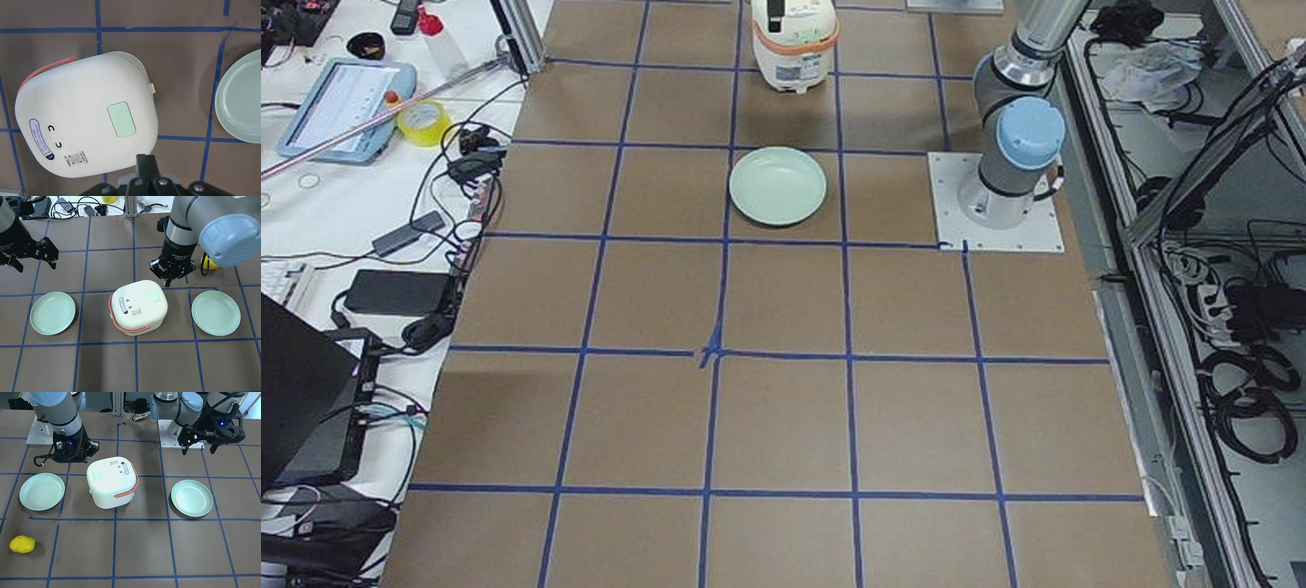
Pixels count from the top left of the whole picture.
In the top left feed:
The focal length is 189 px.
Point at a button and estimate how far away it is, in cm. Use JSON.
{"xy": [120, 119], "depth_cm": 23.3}
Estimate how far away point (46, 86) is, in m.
0.232
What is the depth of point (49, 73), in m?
0.236
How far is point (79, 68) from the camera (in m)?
0.228
